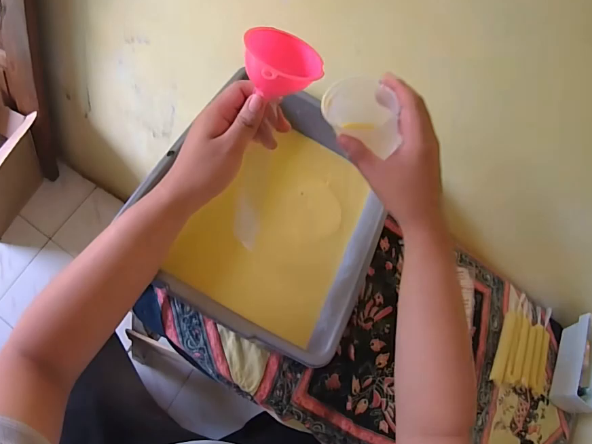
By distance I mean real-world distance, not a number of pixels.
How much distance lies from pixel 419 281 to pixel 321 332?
0.151m

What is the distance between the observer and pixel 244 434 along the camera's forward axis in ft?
2.944

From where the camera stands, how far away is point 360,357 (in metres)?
0.631

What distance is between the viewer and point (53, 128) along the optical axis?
1.126 metres

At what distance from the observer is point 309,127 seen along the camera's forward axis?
694 millimetres

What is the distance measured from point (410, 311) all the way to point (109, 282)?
12.82 inches

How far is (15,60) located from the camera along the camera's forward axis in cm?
83.2

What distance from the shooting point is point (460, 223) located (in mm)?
812

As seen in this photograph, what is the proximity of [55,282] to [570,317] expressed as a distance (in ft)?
3.299

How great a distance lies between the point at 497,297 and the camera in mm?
797

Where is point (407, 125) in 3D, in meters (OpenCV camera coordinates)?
(0.117, -0.098, 0.416)

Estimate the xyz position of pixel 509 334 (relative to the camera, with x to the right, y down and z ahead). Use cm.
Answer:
(44.0, 22.7, 74.8)

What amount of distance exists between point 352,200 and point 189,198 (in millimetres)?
344

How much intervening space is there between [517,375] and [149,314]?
2.293 ft

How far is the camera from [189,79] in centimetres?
80.7

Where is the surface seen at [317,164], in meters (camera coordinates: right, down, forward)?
(0.035, -0.095, 0.686)

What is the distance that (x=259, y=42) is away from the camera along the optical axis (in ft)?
1.247

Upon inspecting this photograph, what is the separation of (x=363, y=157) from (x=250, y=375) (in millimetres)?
336
